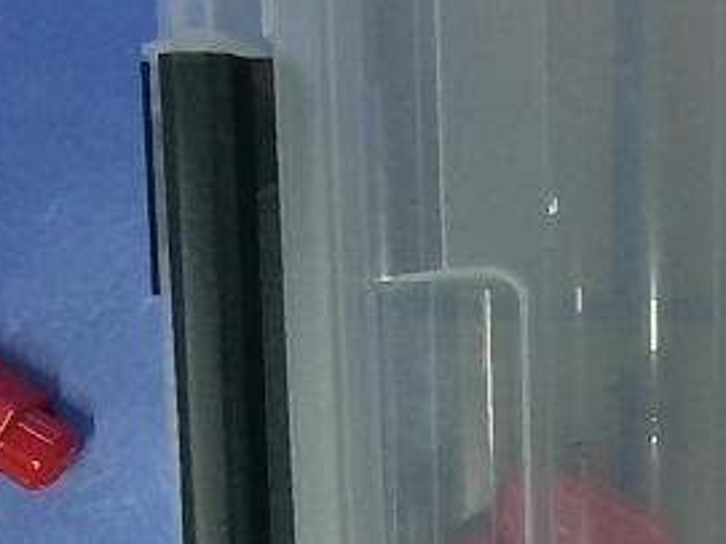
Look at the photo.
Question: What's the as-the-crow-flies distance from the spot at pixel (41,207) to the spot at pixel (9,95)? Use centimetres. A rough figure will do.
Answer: 4cm

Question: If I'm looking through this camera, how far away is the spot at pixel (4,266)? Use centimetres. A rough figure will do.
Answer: 46cm

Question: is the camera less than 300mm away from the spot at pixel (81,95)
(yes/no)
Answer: no

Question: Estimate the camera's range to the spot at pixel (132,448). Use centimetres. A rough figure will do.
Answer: 46cm

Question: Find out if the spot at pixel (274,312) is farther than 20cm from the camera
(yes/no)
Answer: yes

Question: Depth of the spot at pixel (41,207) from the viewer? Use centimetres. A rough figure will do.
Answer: 46cm

